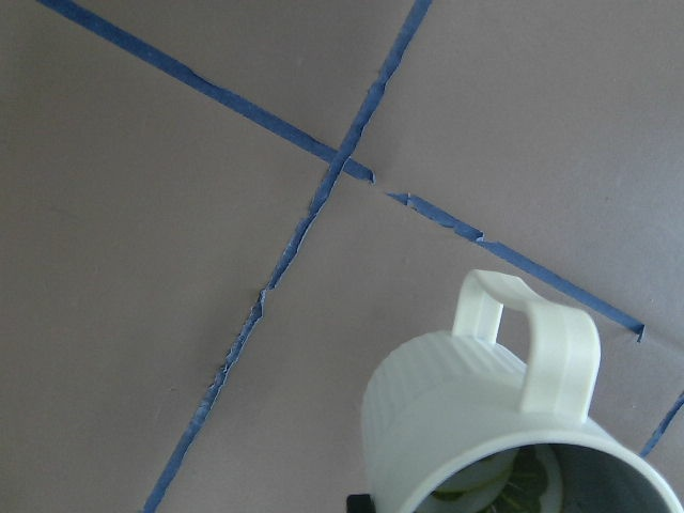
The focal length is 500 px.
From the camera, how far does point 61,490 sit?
36.7 cm

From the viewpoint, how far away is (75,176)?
1.020 ft

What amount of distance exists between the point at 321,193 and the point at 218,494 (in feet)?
0.823

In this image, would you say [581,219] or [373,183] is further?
[581,219]

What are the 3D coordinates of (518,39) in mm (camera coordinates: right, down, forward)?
(121, -151, 340)

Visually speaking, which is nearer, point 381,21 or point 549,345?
point 549,345

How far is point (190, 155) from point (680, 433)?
0.504 meters

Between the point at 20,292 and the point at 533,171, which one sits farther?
the point at 533,171

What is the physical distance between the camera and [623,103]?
368 mm

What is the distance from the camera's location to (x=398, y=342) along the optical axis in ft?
1.269

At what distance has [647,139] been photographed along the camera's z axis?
1.245ft

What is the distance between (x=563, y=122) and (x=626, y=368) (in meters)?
0.228

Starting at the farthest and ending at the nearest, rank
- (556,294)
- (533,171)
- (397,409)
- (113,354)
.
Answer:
(556,294)
(533,171)
(113,354)
(397,409)

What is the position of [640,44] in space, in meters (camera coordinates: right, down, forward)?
(0.216, -0.156, 0.357)

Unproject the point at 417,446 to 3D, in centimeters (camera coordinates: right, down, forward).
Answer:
(2.1, 5.4, 14.3)

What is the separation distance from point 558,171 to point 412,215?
0.385 ft

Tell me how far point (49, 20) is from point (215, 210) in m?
0.143

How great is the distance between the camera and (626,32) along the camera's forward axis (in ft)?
1.158

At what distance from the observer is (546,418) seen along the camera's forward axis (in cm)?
13.9

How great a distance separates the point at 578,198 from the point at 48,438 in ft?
1.412

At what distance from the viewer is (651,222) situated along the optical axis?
401mm

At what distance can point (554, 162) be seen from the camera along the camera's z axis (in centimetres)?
37.0

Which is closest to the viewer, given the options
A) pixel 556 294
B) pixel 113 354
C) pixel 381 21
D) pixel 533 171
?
pixel 381 21
